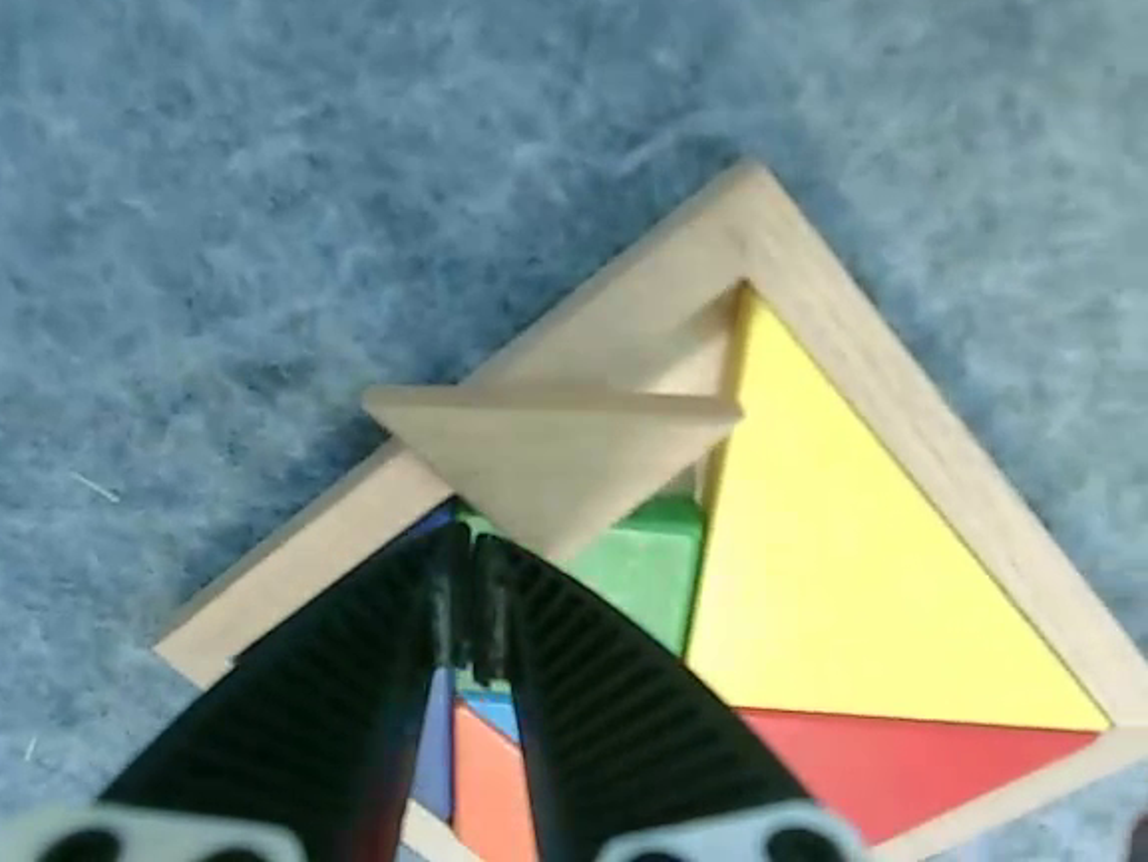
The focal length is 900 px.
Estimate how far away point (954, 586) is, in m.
0.131
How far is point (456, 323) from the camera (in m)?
0.126
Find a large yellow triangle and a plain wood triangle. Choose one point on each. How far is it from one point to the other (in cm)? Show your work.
Large yellow triangle: pixel (844, 602), depth ≈ 13.3 cm
Plain wood triangle: pixel (554, 462), depth ≈ 11.8 cm
Difference across the image ≈ 4.8 cm
Depth difference = 13.3 - 11.8 = 1.5 cm
Total distance = √(difference across the image² + depth difference²) = √(4.8² + 1.5²) = 5.0 cm
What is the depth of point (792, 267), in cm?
11.2
